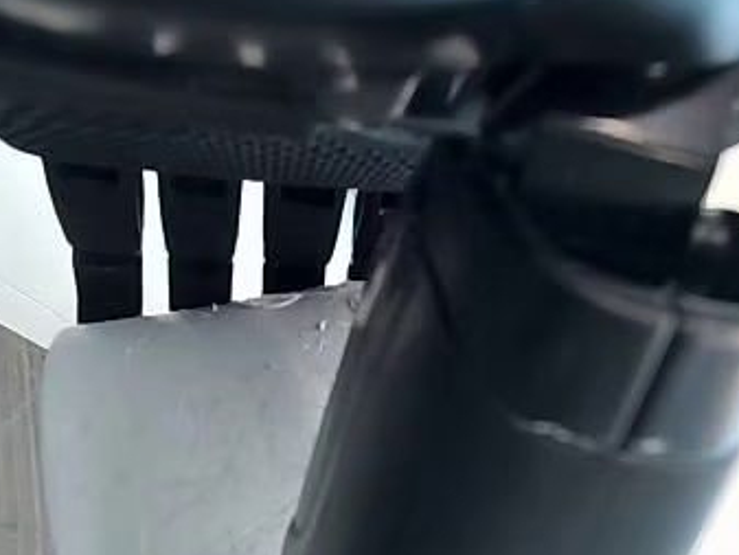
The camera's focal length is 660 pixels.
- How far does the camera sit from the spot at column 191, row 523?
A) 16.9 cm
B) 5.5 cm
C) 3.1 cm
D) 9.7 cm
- D
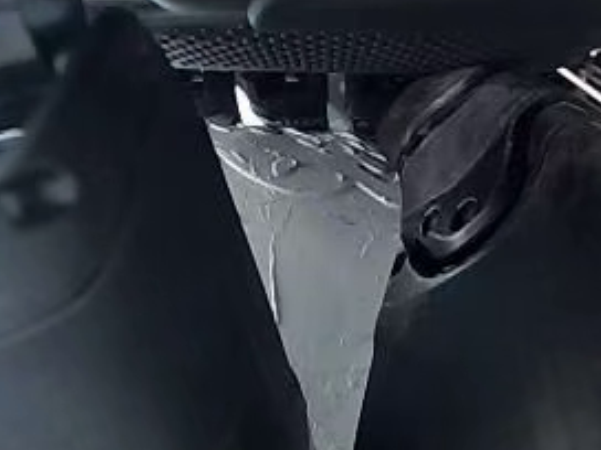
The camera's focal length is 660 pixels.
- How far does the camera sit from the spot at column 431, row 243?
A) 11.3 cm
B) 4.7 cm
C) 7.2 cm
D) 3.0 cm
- C
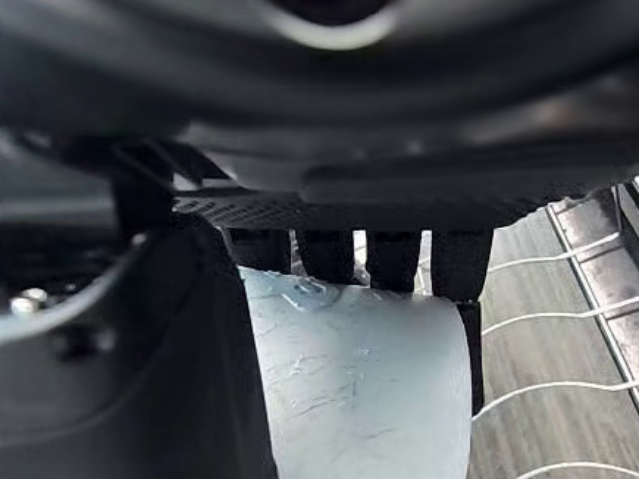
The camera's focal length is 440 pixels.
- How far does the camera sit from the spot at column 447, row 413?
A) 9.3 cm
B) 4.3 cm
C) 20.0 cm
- A
